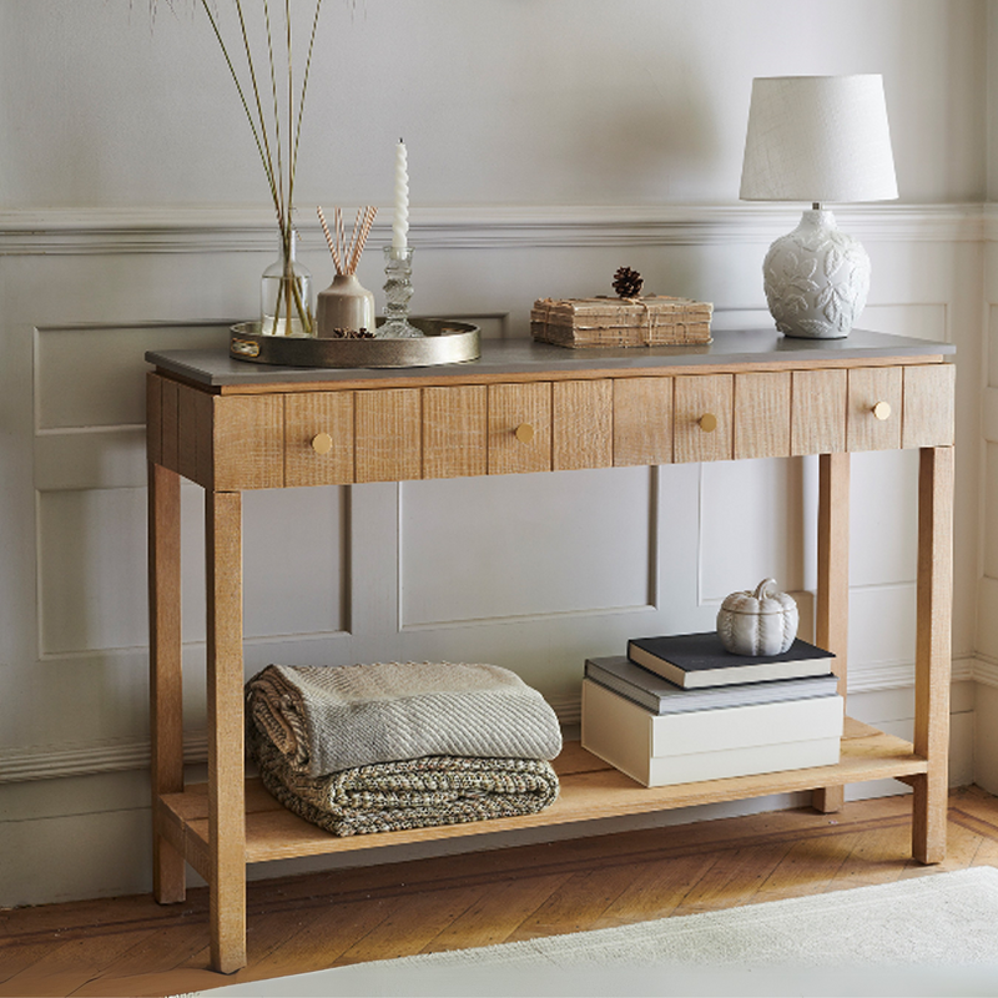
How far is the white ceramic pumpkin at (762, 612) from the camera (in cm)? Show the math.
Opposite edges: (717, 617), (798, 617)
Real size ≈ 13.7 cm
Size in the image = 798 − 717 = 81 px
Focal length ≈ 1450 px
Depth = focal length × real size ÷ size in the image = 1450 × 13.7 ÷ 81 = 245.2 cm
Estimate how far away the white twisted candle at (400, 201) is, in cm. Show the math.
Opposite edges: (403, 141), (398, 250)
Real size ≈ 16.1 cm
Size in the image = √((403 − 398)² + (250 − 141)²) = 109 px
Depth = focal length × real size ÷ size in the image = 1450 × 16.1 ÷ 109 = 214.2 cm
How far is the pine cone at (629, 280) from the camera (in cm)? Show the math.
Opposite edges: (629, 266), (629, 298)
Real size ≈ 5.3 cm
Size in the image = 298 − 266 = 32 px
Depth = focal length × real size ÷ size in the image = 1450 × 5.3 ÷ 32 = 240.2 cm
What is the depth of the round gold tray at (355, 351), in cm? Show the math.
Opposite edges: (229, 347), (479, 343)
Real size ≈ 35.3 cm
Size in the image = √((479 − 229)² + (347 − 343)²) = 250 px
Depth = focal length × real size ÷ size in the image = 1450 × 35.3 ÷ 250 = 204.7 cm
